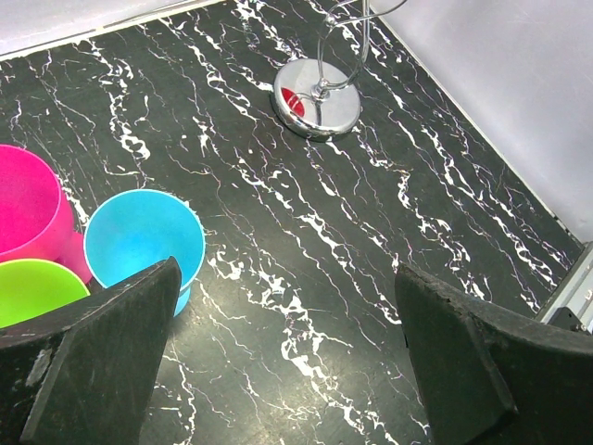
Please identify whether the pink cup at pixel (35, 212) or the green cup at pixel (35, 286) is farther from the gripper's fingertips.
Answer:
The pink cup.
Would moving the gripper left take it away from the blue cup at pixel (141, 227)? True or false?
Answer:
False.
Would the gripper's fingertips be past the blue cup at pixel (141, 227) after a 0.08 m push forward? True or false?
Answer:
False.
